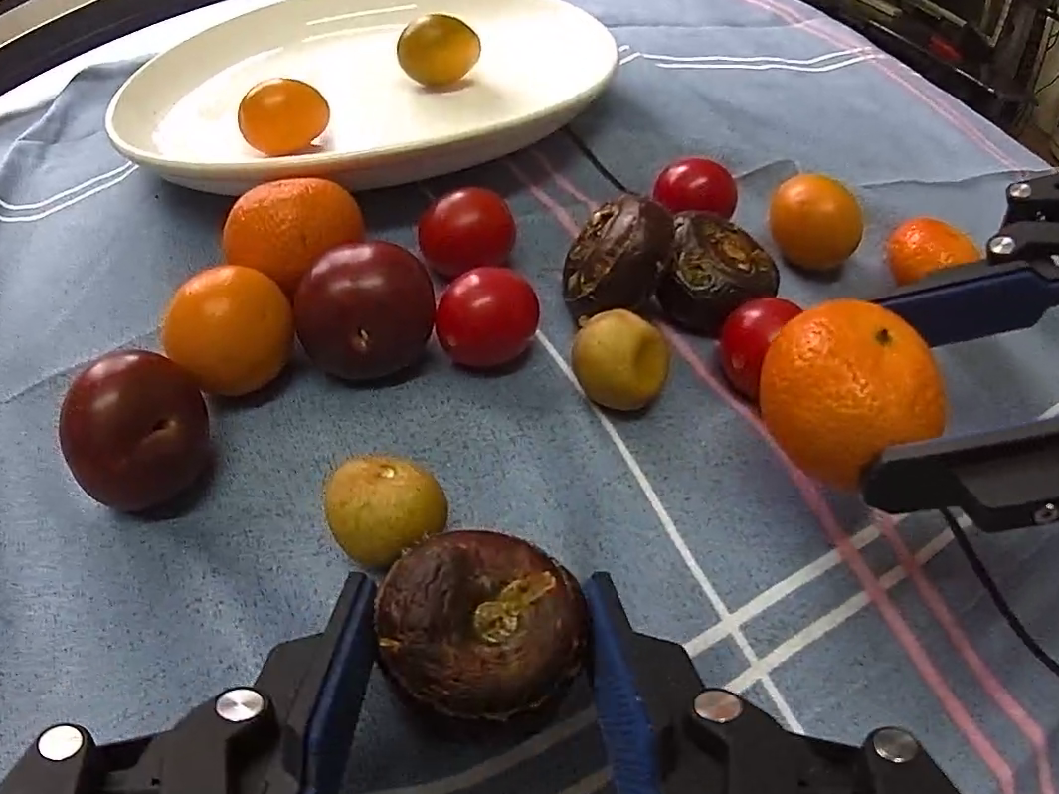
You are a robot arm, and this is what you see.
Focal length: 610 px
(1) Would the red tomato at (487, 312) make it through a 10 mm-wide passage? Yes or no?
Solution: no
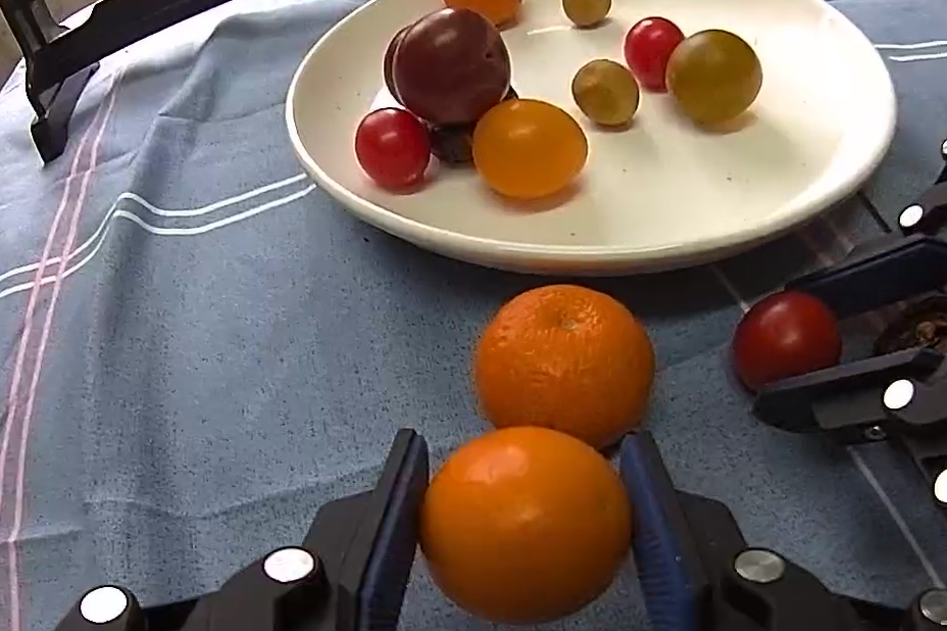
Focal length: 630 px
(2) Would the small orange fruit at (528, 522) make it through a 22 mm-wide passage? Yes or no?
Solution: no
